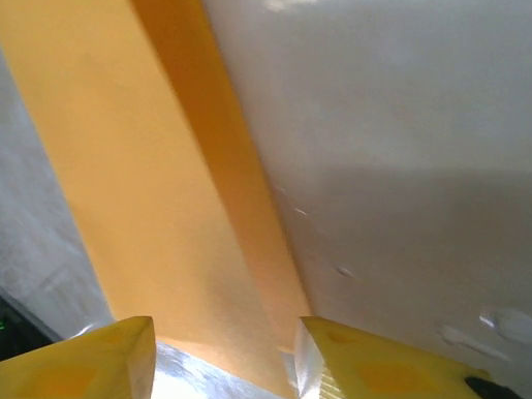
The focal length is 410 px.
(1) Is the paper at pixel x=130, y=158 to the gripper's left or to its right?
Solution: Left
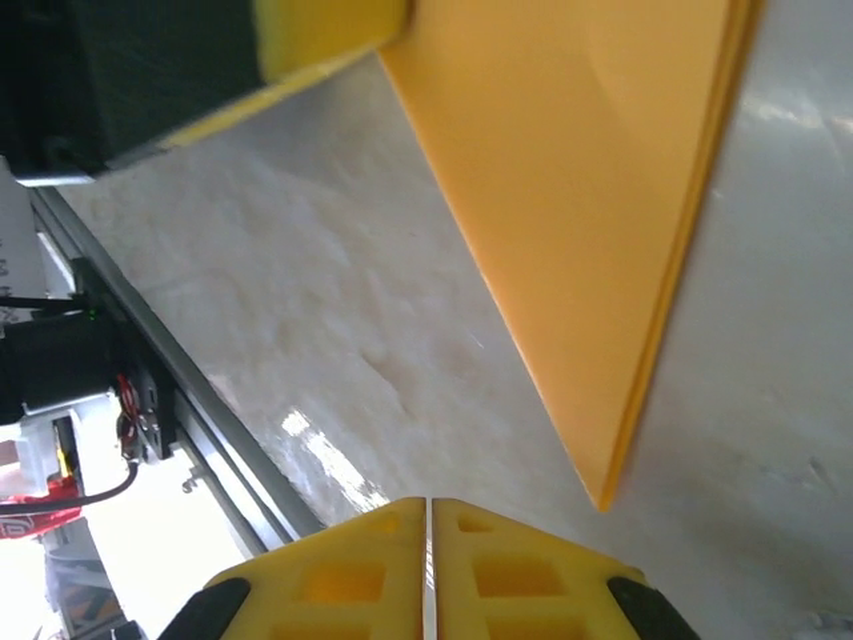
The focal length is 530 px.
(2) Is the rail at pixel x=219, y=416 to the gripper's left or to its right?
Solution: Left
